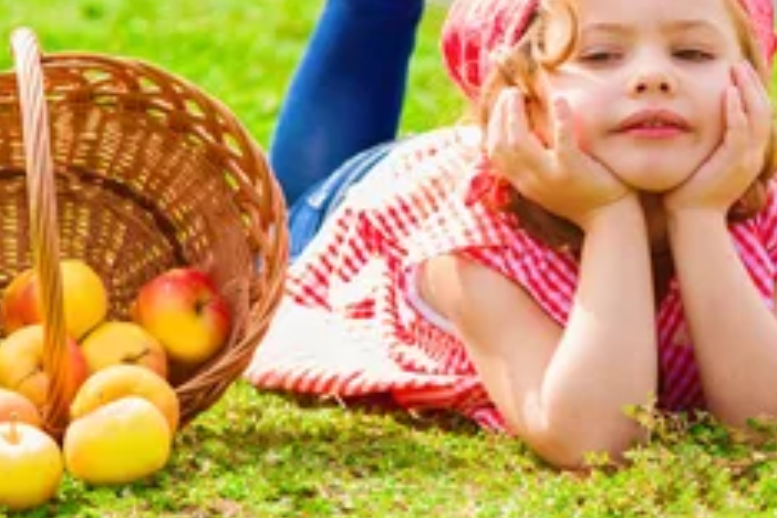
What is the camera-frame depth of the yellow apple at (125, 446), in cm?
548.4
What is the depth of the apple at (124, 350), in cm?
593.8
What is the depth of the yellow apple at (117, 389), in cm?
562.5
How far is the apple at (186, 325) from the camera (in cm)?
603.9
